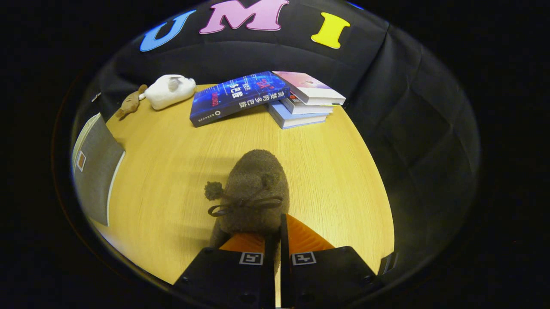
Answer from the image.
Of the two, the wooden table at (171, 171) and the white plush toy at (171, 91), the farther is the white plush toy.
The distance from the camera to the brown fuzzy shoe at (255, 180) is 0.15 m.
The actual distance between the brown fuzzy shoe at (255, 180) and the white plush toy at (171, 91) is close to 0.44 m.
